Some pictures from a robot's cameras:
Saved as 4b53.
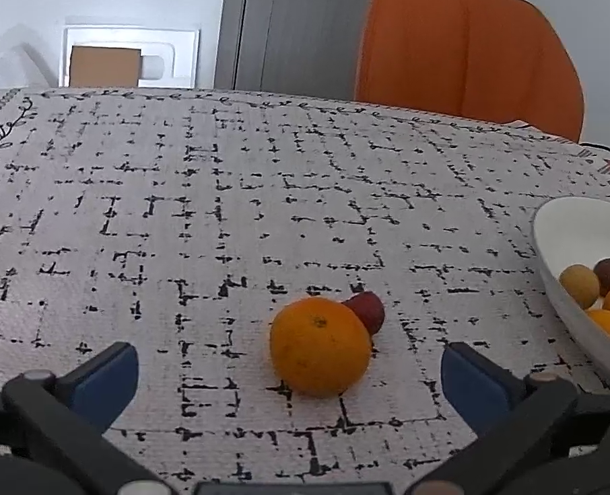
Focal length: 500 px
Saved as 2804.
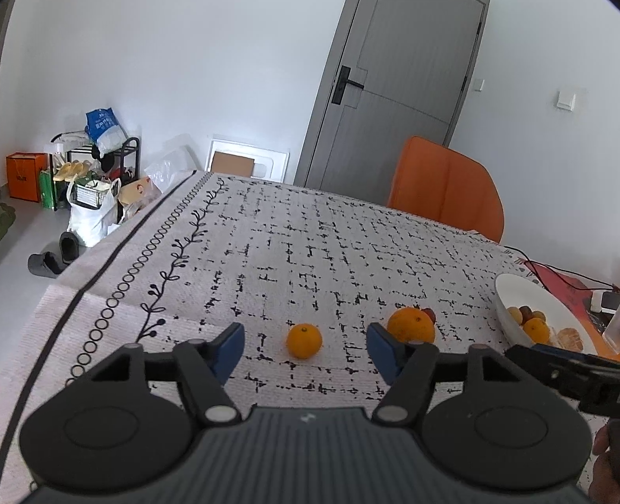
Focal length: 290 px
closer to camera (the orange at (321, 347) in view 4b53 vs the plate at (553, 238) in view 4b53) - the orange
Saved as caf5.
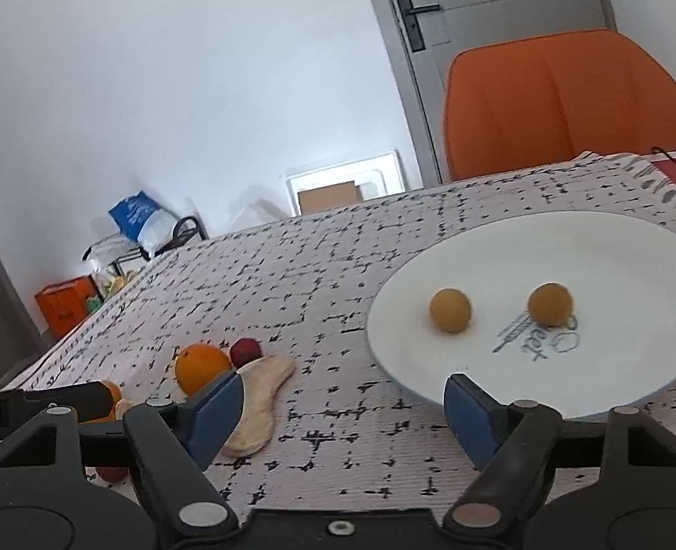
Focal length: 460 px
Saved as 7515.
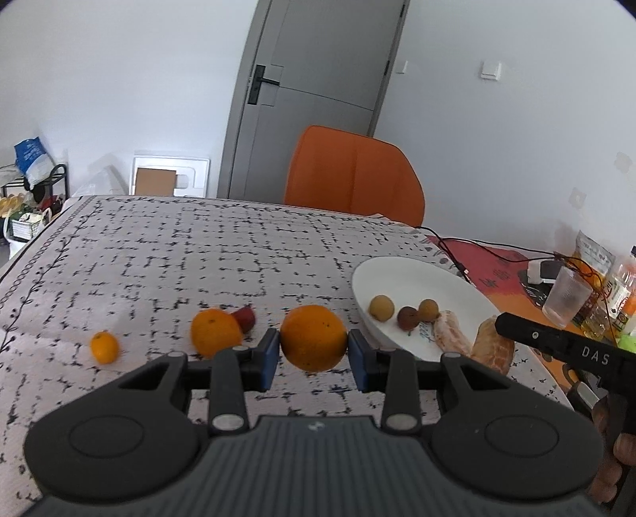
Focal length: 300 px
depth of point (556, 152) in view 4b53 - 505mm
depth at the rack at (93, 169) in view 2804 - 1347mm
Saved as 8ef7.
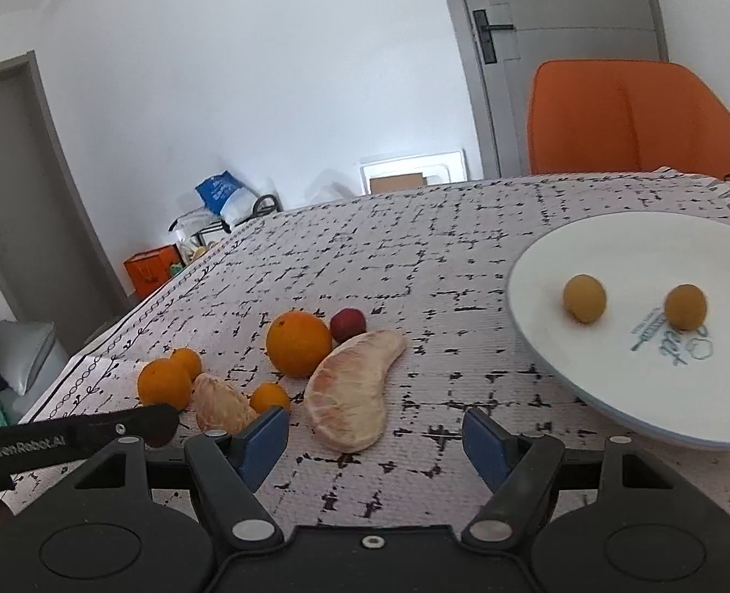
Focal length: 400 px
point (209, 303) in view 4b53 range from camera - 235mm
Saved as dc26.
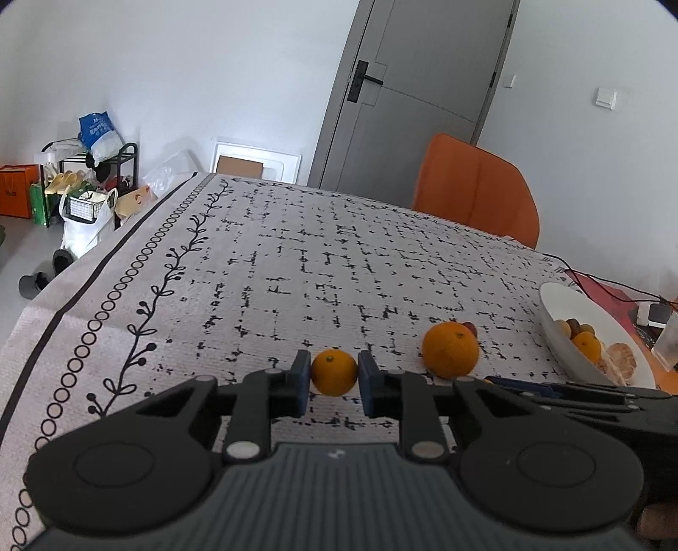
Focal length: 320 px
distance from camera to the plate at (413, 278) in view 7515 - 373mm
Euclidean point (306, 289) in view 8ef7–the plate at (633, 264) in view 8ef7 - 249mm
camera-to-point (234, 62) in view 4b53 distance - 1604mm
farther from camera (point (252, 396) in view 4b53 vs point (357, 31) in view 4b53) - point (357, 31) in view 4b53
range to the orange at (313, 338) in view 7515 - 134mm
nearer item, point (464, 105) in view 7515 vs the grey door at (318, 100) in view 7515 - point (464, 105) in view 7515
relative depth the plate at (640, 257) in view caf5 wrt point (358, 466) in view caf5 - 34mm
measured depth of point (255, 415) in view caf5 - 264mm
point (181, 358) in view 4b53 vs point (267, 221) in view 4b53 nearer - point (181, 358) in view 4b53
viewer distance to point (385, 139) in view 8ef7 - 1669mm
